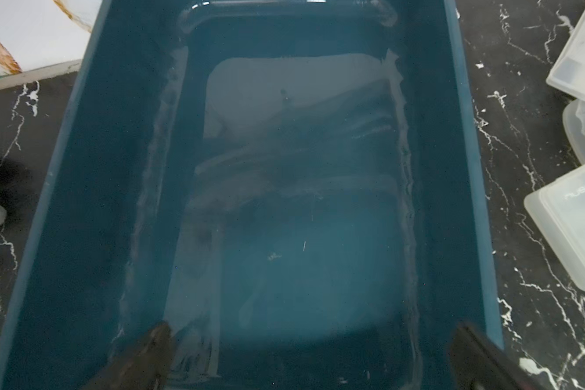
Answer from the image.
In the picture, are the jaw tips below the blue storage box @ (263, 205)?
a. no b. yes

b

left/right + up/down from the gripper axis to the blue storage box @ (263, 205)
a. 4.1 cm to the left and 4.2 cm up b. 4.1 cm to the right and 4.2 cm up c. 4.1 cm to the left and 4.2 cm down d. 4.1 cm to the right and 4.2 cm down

c

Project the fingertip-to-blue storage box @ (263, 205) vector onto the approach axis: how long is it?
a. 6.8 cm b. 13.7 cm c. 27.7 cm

b

